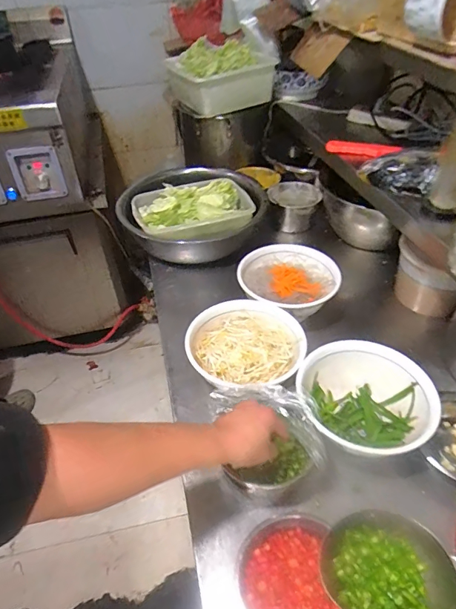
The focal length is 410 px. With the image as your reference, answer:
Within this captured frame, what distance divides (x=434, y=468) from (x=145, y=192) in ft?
3.057

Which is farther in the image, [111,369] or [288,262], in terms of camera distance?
[111,369]

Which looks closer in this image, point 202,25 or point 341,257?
point 341,257

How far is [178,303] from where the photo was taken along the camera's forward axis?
1.064m

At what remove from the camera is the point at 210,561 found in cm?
57.1

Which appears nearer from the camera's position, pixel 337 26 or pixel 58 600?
pixel 337 26

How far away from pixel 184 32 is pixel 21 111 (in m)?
0.894

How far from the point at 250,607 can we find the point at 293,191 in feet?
3.447

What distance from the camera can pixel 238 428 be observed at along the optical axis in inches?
21.02

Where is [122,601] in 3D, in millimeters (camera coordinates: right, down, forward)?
(-318, 898, 1210)

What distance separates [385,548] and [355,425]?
8.89 inches

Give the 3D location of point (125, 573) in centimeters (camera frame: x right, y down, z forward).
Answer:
(-32.3, 84.7, 126.7)

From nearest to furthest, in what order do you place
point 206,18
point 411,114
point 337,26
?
point 337,26 < point 411,114 < point 206,18

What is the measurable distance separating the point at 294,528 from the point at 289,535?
0.040 ft

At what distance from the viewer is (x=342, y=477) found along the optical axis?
663 mm

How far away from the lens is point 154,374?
181.3cm

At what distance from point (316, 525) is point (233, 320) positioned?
39.2 cm

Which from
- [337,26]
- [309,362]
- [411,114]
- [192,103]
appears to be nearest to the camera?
[309,362]

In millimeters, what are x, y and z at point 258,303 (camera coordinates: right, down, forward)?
(60, -2, 827)

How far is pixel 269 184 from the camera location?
1.303 meters

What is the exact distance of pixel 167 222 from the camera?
1073mm

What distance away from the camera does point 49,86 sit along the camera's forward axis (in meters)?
1.293

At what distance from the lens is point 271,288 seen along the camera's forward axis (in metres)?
0.903
